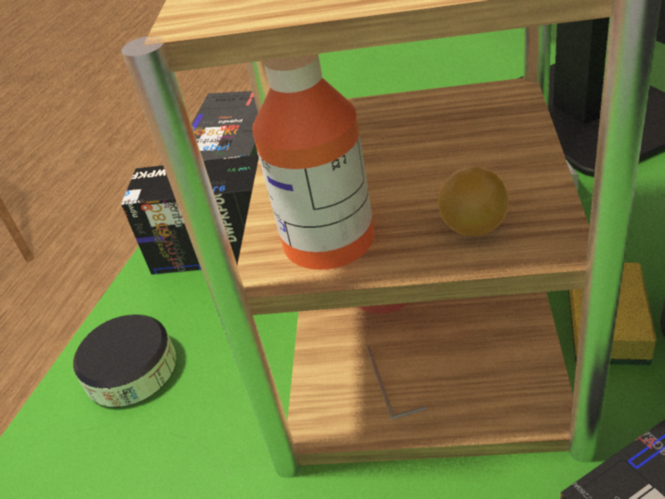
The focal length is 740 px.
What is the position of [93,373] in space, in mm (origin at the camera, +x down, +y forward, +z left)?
(106, 628, 204)

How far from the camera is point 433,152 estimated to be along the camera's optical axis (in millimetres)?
537

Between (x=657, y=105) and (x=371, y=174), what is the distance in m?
0.480

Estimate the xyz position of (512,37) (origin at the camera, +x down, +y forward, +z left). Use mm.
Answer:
(-300, 1041, -255)

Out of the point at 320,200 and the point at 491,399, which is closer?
the point at 320,200

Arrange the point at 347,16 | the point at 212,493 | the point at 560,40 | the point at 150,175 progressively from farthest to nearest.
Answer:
1. the point at 560,40
2. the point at 150,175
3. the point at 212,493
4. the point at 347,16

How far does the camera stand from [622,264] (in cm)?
41.1

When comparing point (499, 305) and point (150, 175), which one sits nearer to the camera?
point (499, 305)

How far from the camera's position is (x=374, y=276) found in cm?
44.8

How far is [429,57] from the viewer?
1035mm

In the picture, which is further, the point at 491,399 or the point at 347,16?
the point at 491,399

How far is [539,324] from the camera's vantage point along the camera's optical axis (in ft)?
2.030

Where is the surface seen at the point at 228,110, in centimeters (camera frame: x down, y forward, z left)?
(-16.5, 87.3, 12.4)

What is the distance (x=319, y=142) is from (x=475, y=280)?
12.4cm

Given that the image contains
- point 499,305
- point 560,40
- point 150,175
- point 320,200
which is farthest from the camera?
point 560,40

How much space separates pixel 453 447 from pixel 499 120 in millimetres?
247

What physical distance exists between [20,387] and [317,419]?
157.9 centimetres

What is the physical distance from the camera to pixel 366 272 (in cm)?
45.1

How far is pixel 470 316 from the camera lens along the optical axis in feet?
2.092

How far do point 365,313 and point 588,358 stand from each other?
0.780ft

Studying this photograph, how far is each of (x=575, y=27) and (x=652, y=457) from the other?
0.479m

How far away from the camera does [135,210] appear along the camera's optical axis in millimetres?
714

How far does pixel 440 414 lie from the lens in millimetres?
567
